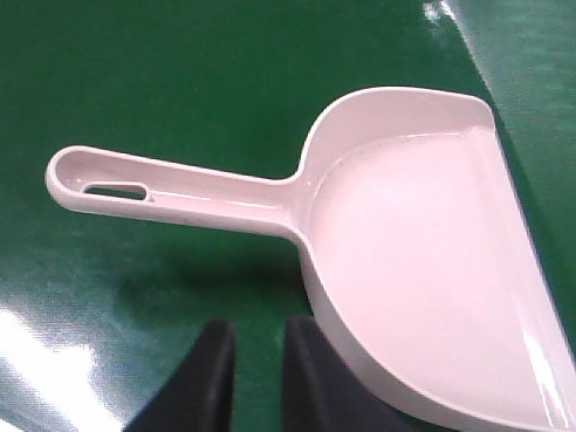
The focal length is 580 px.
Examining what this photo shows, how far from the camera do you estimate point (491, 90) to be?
46.4 cm

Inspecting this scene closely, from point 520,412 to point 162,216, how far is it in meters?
0.22

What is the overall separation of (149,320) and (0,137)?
0.17m

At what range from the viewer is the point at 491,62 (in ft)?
1.58

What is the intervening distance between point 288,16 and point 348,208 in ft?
0.63

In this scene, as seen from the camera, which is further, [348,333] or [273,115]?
[273,115]

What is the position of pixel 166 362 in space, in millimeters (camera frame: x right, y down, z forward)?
(-67, 81, 318)

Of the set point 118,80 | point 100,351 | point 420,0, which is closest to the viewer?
point 100,351

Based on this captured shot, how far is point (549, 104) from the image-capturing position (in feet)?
1.53

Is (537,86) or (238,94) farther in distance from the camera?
(537,86)

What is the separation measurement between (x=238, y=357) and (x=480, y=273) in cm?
16.2

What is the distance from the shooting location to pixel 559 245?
1.297 ft

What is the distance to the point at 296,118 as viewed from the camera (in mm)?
423

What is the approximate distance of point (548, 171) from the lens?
16.88 inches

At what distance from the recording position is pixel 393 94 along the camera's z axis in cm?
39.5

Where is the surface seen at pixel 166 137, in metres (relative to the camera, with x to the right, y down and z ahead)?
(-0.085, -0.055, 0.399)

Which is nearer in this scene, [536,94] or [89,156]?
[89,156]

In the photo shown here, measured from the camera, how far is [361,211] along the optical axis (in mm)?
383

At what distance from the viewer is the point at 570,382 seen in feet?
1.11

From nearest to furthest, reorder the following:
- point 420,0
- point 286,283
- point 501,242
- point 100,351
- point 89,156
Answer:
point 89,156 → point 100,351 → point 286,283 → point 501,242 → point 420,0

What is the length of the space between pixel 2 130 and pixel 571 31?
18.47 inches

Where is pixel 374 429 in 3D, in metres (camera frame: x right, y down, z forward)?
(0.011, 0.029, 0.079)

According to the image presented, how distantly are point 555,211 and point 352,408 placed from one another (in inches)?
14.62
